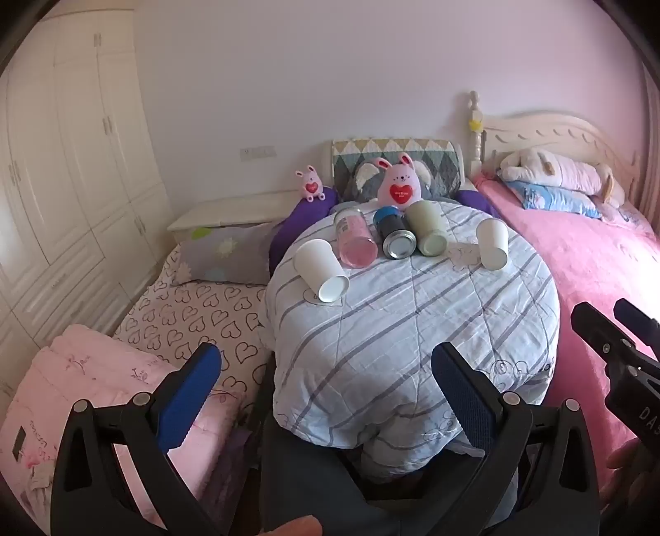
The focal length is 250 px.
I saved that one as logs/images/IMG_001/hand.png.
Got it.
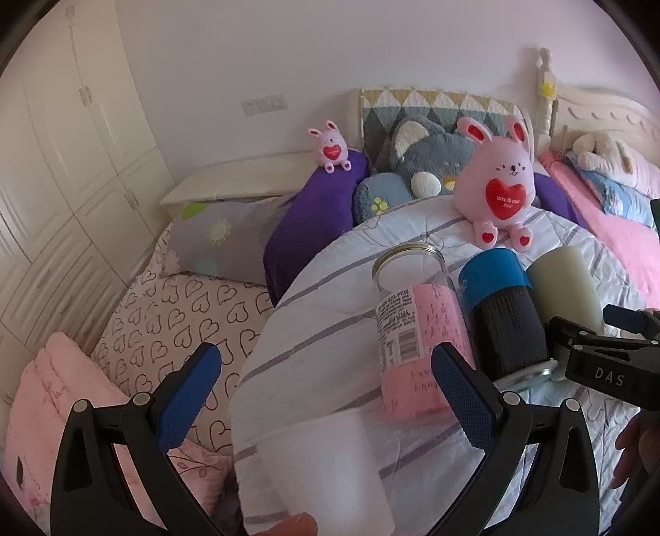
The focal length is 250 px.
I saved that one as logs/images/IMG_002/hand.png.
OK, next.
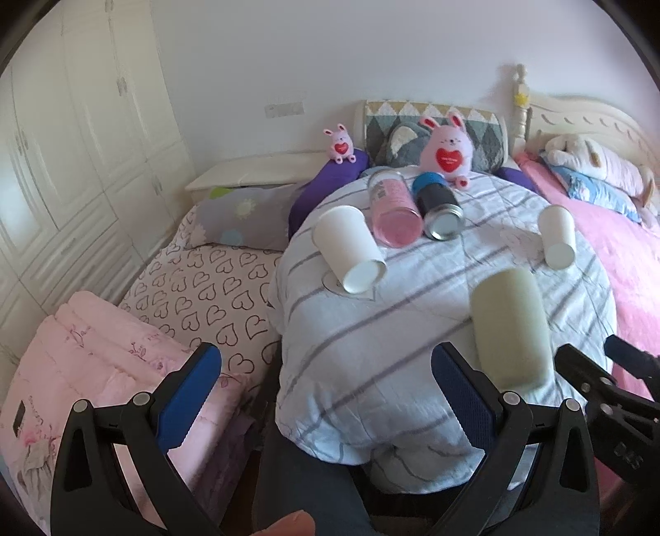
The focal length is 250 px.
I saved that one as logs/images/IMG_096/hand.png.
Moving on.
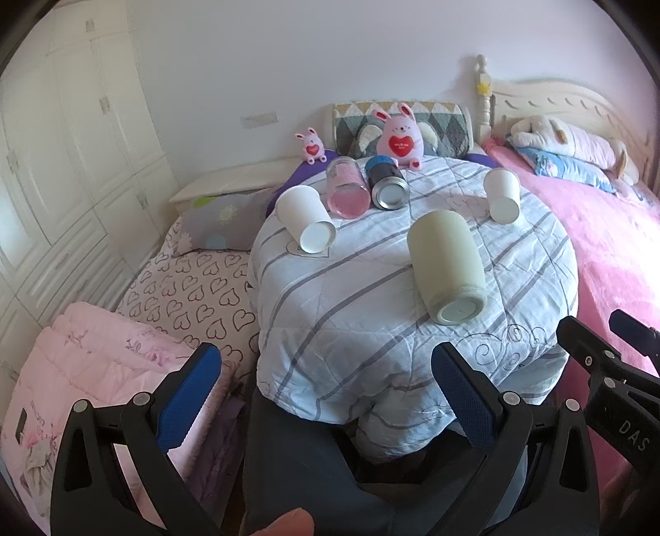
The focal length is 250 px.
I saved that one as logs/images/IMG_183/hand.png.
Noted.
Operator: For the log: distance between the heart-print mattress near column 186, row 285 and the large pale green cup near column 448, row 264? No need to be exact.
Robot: ~44 inches
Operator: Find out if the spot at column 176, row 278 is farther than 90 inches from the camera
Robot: no
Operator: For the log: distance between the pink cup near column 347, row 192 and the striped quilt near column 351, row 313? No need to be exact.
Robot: ~8 inches
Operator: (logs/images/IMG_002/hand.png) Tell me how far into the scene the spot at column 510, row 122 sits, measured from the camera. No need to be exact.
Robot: ~8 inches
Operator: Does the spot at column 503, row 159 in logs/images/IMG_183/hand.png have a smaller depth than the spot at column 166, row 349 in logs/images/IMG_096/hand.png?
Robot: no
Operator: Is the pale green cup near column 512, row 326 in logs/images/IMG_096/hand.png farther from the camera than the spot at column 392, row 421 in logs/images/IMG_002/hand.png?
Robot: yes
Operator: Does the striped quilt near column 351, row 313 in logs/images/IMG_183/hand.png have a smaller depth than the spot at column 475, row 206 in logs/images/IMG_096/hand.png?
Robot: yes
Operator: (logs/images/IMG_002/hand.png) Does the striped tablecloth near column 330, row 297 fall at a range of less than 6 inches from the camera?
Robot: no
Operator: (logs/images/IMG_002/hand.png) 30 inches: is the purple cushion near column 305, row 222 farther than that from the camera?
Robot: no
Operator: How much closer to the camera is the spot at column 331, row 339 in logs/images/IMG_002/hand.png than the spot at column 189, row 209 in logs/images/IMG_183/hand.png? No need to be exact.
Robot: 42 inches
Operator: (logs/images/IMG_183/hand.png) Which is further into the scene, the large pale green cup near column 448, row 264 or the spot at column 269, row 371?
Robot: the spot at column 269, row 371
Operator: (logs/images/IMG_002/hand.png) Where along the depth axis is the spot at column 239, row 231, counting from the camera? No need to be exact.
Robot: ~34 inches
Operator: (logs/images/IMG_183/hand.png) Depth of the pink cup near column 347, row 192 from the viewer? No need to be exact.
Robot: ~15 inches
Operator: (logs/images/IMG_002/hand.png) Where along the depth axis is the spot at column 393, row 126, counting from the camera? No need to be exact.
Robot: ~31 inches
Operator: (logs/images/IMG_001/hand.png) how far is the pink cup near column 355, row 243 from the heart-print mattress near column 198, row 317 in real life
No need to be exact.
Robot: ~35 inches
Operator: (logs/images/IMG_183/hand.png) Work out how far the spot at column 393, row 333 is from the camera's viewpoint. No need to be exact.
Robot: ~10 inches
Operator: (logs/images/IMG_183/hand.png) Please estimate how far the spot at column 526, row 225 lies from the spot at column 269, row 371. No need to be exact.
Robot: ~19 inches
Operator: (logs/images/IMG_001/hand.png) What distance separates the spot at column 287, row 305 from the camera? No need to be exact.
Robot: ~16 inches
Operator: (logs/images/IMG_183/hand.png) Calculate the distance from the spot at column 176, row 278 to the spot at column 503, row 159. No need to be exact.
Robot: ~66 inches
